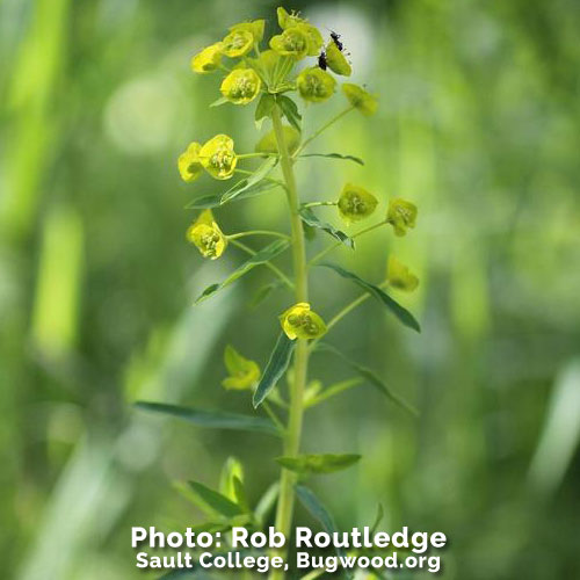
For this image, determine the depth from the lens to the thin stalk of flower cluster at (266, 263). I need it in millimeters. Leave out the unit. 441
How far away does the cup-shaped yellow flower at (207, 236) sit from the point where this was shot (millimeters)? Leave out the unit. 446
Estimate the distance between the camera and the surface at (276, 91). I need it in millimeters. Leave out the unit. 434
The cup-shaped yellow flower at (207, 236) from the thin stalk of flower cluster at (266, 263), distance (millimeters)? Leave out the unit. 21
